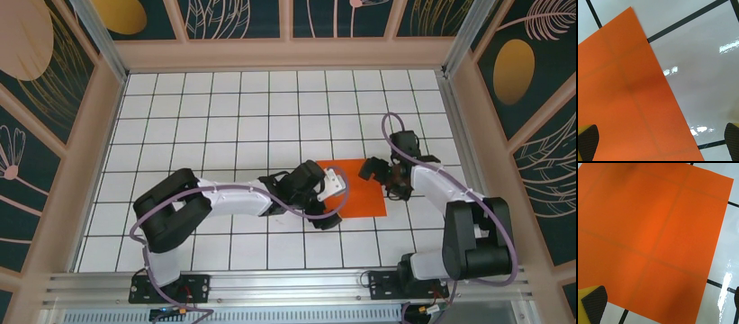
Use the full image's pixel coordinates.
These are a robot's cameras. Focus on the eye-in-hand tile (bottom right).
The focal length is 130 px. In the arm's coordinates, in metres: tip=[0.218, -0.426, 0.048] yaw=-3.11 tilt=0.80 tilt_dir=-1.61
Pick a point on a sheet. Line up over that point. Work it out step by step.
Sheet: at (645, 239)
Spot straight below the gripper: (667, 291)
Offset right in the picture ≈ -0.024 m
Offset up in the picture ≈ 0.053 m
Picture right, in the arm's axes = (cos(yaw), sin(yaw)) = (cos(-3.11), sin(-3.11)) = (-1.000, -0.032)
Picture up, in the arm's axes = (-sin(yaw), cos(yaw)) = (0.032, -1.000)
Move = offset right × picture right + offset up × picture up = -0.024 × (-1.000, -0.032) + 0.053 × (0.032, -1.000) = (0.026, -0.052) m
Goal = tip + move = (0.218, -0.426) + (0.026, -0.052) = (0.244, -0.478) m
Distance to move = √(0.026² + (-0.052)²) = 0.058 m
Lined up already (within 0.02 m)? 0.058 ≥ 0.02, so no
